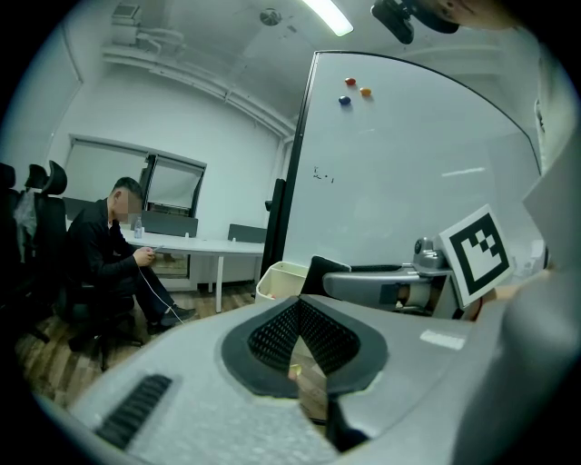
| deeper of the box at (x=278, y=278) and the point at (x=231, y=267) | the point at (x=231, y=267) |
| the point at (x=261, y=283) distance from lens | 196 mm |
| real distance the point at (x=386, y=196) to the box at (x=278, y=278) | 246 mm |
| measured depth of the point at (x=336, y=240) | 249 mm |
| distance camera to the point at (x=253, y=164) | 2118 mm |
| dist the point at (x=336, y=240) to the point at (x=287, y=137) | 2784 mm |
